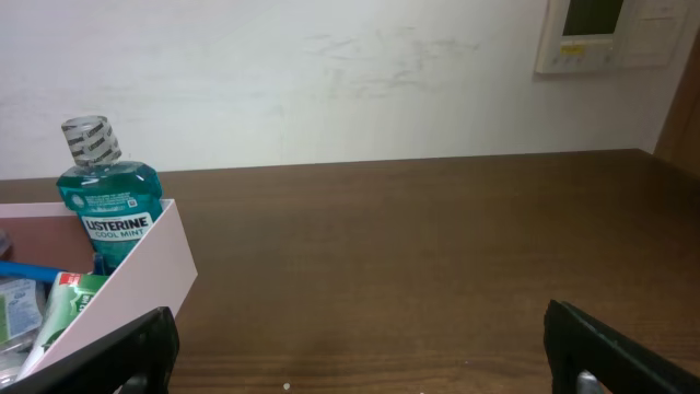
1. Which is safer from a crop that removes the top part of the photo, the teal mouthwash bottle at (111, 190) or the green packet at (77, 286)?
The green packet.
2. Would lifting the green packet at (77, 286) straight up in the picture leave it on the left side of the image?
Yes.
